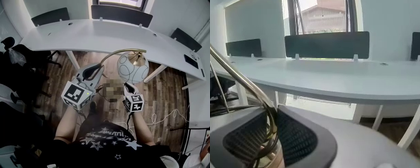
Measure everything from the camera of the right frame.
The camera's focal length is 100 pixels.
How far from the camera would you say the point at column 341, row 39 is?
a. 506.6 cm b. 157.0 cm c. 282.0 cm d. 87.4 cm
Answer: d.
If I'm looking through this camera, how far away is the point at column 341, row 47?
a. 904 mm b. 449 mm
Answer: a.
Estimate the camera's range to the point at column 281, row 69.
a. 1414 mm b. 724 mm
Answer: b.
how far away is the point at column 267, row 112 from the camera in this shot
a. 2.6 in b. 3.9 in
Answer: b.
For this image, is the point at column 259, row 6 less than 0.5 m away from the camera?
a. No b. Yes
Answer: a.
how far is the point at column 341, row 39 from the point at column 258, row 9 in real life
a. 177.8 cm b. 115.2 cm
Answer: b.
